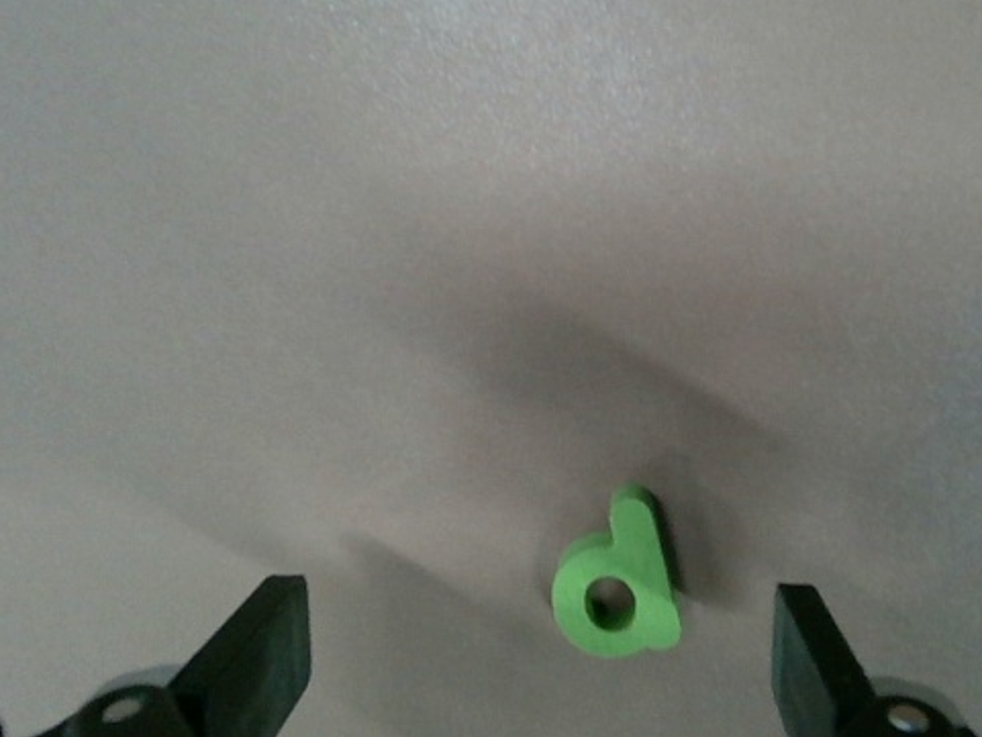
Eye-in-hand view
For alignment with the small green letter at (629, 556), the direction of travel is right.
